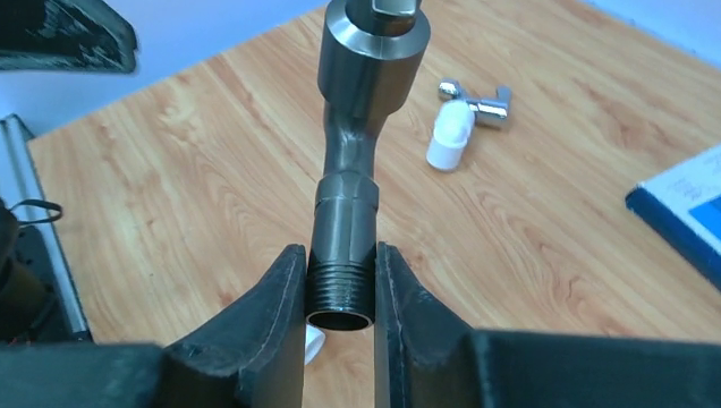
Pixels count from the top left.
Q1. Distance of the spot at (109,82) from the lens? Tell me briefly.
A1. Seen from the camera, the spot at (109,82) lies at a depth of 65.4 cm.

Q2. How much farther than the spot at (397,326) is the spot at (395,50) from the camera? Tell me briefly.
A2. The spot at (395,50) is farther from the camera than the spot at (397,326) by 3.9 cm.

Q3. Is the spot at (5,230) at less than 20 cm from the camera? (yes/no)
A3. no

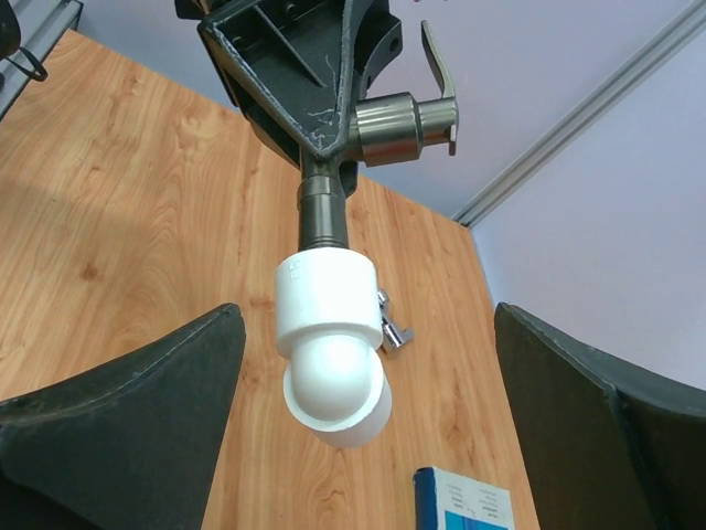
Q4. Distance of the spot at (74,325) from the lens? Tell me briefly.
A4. Seen from the camera, the spot at (74,325) lies at a depth of 39.7 cm.

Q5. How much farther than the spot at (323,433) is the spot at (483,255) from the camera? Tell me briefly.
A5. The spot at (483,255) is farther from the camera than the spot at (323,433) by 75.6 cm.

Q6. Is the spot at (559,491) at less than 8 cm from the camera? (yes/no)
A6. no

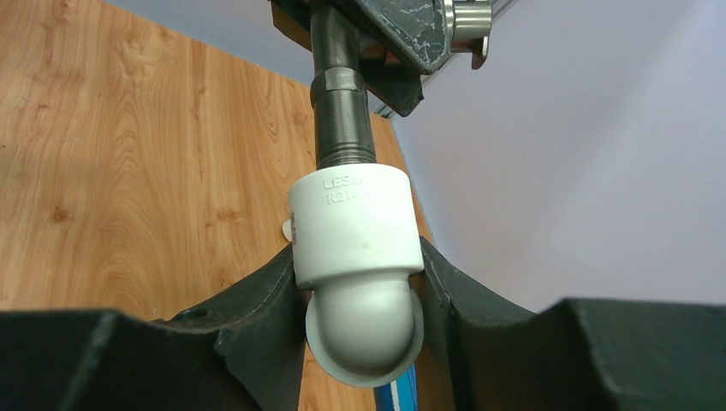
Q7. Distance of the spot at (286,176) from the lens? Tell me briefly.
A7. Seen from the camera, the spot at (286,176) lies at a depth of 56.8 cm.

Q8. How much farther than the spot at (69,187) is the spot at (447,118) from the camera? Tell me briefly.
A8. The spot at (447,118) is farther from the camera than the spot at (69,187) by 43.9 cm.

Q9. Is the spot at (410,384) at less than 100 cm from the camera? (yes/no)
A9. yes

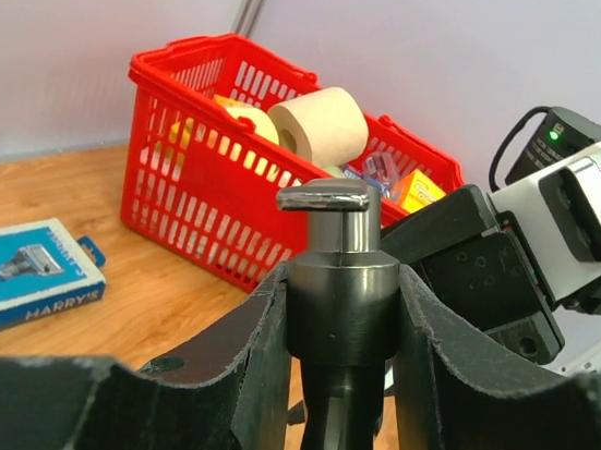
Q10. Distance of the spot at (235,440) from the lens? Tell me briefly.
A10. Seen from the camera, the spot at (235,440) lies at a depth of 6.8 cm.

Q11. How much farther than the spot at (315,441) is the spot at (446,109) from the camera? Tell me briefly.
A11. The spot at (446,109) is farther from the camera than the spot at (315,441) by 67.3 cm.

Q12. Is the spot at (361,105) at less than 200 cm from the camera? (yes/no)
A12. yes

